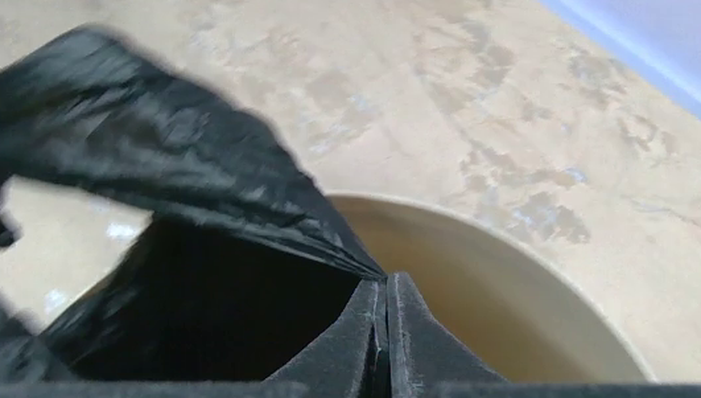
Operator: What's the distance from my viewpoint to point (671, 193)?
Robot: 49.2 cm
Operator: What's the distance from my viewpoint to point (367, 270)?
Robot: 14.0 cm
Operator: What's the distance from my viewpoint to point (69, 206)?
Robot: 48.2 cm
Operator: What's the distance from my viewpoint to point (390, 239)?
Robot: 22.4 cm
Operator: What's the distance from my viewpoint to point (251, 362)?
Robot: 18.6 cm
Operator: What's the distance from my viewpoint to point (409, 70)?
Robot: 54.7 cm
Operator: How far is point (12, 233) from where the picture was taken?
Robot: 21.8 cm
